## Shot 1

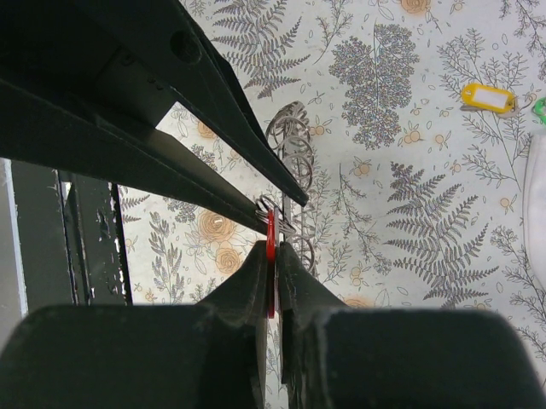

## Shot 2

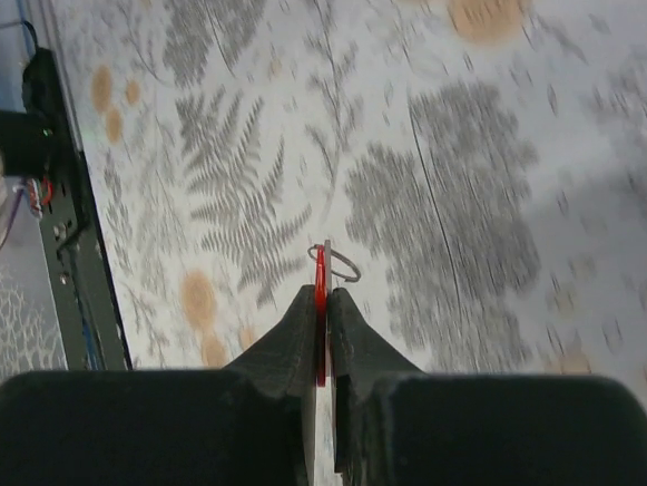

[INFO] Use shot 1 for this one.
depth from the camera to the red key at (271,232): 13.8 cm
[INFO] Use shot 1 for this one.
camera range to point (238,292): 8.8 cm
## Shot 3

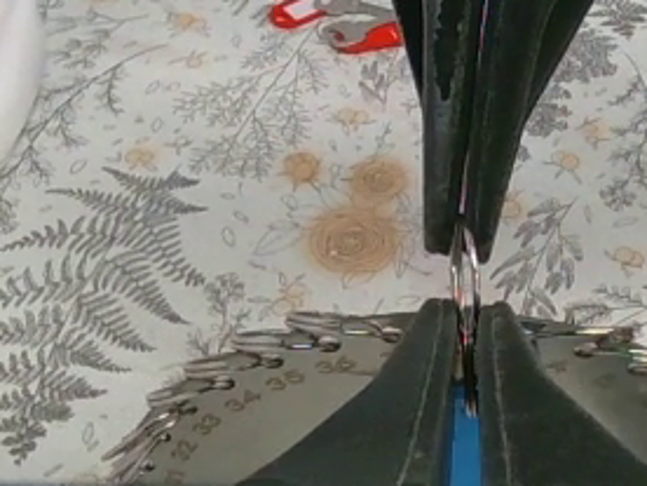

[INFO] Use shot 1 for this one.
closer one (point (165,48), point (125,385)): point (125,385)
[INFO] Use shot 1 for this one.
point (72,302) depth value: 37.2 cm
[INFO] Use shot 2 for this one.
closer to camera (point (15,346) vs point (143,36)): point (143,36)
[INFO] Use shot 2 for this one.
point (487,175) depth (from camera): 17.0 cm
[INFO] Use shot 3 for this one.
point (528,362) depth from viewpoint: 11.4 cm
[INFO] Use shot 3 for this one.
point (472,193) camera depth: 14.5 cm
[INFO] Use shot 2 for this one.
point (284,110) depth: 23.8 cm
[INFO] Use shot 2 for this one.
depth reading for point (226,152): 27.0 cm
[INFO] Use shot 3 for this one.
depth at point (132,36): 54.7 cm
